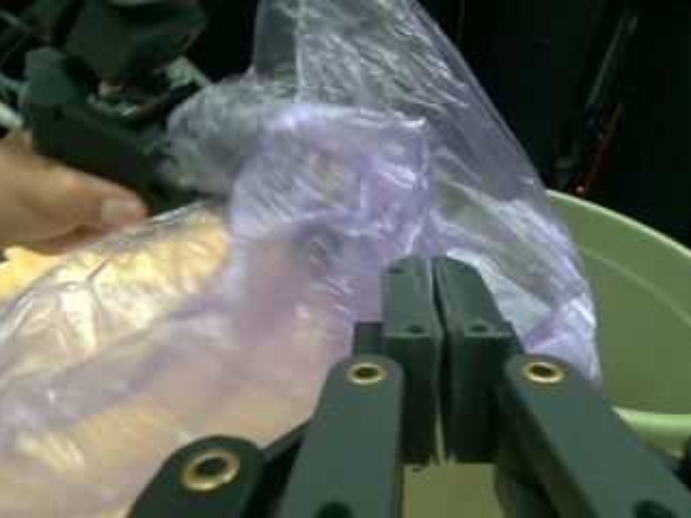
Let me check the distance from the spot at pixel (48, 214) to the spot at pixel (61, 240). Use cm.
Answer:
2.5
Q: distance between the spot at pixel (106, 180) and the spot at pixel (672, 232)? Use cm.
Answer:
179.0
between the spot at pixel (106, 180) and the spot at pixel (672, 232) which is further from camera
Answer:
spot at pixel (672, 232)
What's the range from the camera to the spot at pixel (48, 214)? Use cm.
Answer:
20.5
Out of the spot at pixel (374, 493) and the spot at pixel (87, 134), which one is the farther away?
Answer:
spot at pixel (87, 134)
Which one is closer up, the spot at pixel (568, 188) or the spot at pixel (61, 240)?
Answer:
spot at pixel (61, 240)
What's the spatial distance between the spot at pixel (374, 493) and the spot at pixel (568, 188)? Use cm.
Answer:
217.7
